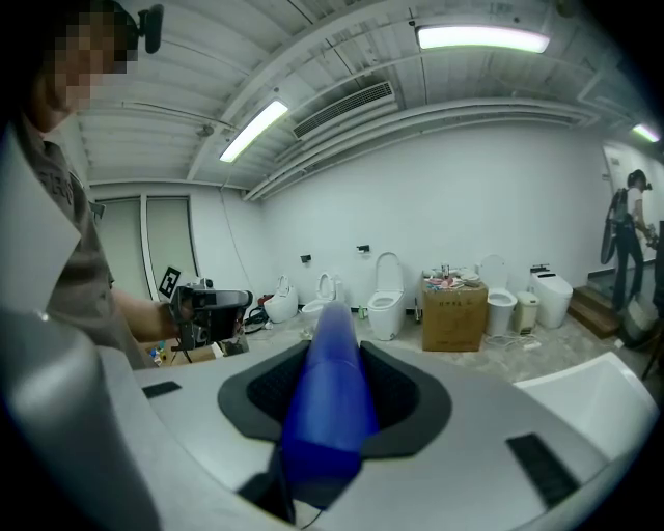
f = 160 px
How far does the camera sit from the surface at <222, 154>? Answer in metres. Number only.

1.47

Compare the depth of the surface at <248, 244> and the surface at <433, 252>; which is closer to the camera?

surface at <433, 252>

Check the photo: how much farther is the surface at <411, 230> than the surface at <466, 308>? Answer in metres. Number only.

0.84

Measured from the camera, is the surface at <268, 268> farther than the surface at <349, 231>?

yes

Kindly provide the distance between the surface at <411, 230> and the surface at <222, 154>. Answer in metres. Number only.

2.65

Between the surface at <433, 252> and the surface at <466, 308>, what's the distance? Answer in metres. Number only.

0.93

